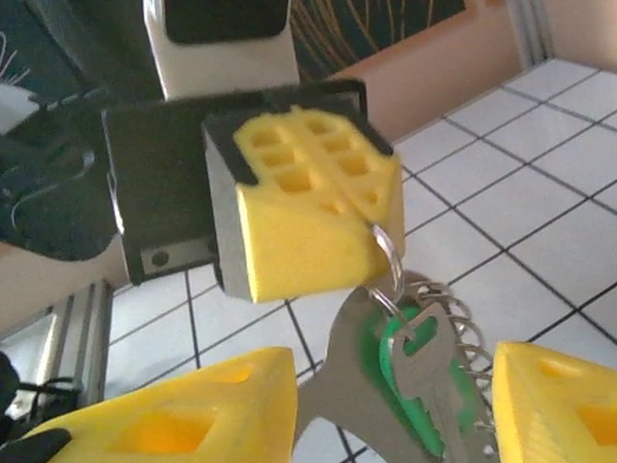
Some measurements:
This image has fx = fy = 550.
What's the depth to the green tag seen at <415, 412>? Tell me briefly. Somewhere near 15.0 cm.
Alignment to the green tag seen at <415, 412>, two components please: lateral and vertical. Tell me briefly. 0.7 cm to the right and 5.3 cm down.
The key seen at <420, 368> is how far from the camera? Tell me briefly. Approximately 14.7 cm.
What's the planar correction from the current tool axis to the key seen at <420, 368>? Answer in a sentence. Go 0.8 cm to the right and 4.0 cm down.
